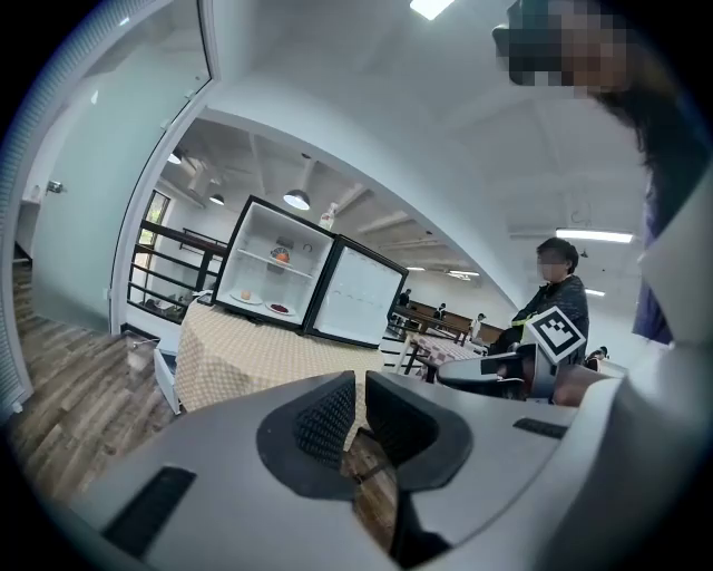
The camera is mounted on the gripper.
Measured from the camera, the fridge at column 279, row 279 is eighty-six centimetres away.
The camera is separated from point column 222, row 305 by fifty-eight centimetres.
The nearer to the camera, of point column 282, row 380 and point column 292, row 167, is point column 282, row 380.
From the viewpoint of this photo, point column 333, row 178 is three hundred ninety centimetres away.
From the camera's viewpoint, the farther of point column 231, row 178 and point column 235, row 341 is point column 231, row 178.
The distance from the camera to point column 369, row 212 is four hundred eighty centimetres.
